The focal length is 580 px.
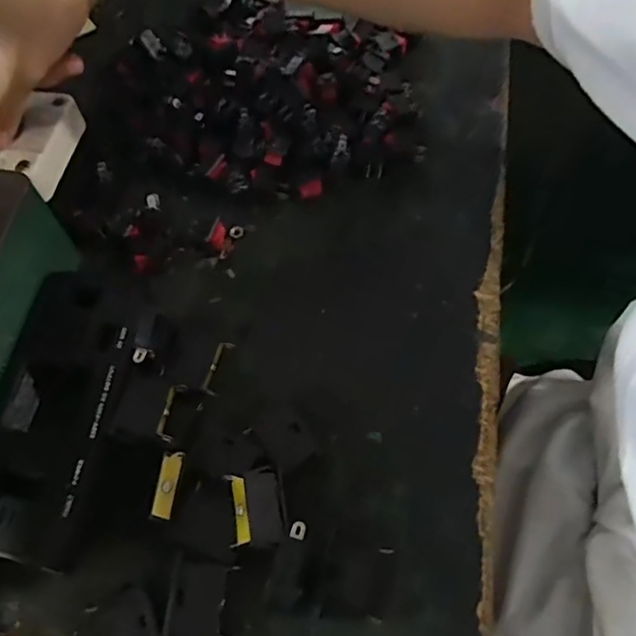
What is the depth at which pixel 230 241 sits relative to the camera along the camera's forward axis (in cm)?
34.3

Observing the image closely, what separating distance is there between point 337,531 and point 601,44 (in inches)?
9.87

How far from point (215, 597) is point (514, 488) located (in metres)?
0.210

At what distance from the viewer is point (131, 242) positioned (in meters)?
0.334

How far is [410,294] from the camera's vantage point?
0.321 metres

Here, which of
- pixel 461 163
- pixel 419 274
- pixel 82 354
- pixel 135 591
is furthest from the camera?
pixel 461 163

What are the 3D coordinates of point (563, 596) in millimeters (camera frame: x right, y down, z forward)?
(137, 156, 322)

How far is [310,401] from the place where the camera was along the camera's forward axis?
11.29 inches

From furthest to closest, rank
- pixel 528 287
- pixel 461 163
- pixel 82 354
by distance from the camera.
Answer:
pixel 528 287 → pixel 461 163 → pixel 82 354

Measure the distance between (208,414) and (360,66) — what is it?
24.7 centimetres

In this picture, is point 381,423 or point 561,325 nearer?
point 381,423

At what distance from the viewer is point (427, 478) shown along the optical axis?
0.272 m

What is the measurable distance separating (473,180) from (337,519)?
8.65 inches

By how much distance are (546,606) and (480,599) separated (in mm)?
109

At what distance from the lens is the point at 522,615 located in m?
0.329

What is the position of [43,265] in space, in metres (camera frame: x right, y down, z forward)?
(-0.146, -0.028, 0.304)

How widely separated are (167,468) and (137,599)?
0.056 meters

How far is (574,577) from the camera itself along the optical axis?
32.2cm

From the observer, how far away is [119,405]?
0.267 metres

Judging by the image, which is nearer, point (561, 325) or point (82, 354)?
point (82, 354)

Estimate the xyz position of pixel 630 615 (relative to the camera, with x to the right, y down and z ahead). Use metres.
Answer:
(0.161, 0.153, 0.297)

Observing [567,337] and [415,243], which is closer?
[415,243]

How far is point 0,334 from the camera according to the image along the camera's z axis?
0.902ft
